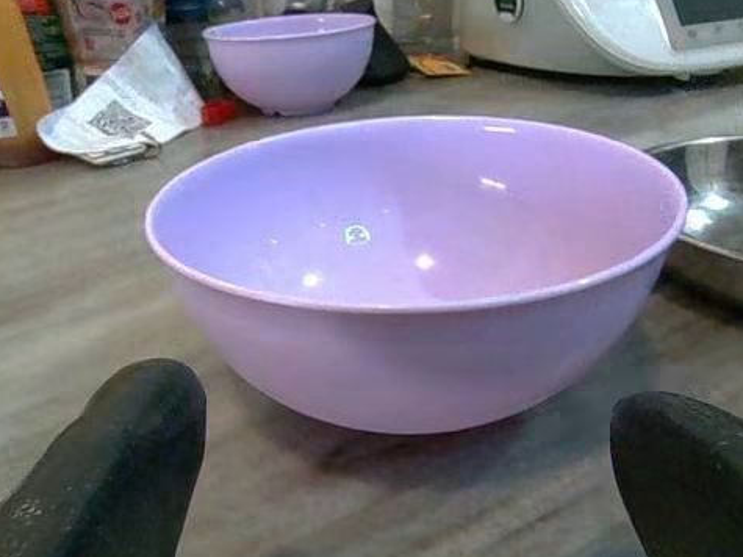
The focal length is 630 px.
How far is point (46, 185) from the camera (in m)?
0.41
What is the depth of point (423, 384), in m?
0.13
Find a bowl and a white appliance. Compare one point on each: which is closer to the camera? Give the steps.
Bowl: pixel (424, 273), depth ~ 23.0 cm
White appliance: pixel (618, 33), depth ~ 47.0 cm
Compare the depths: 23.0 < 47.0
Closer to the camera: bowl
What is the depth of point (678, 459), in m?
0.08
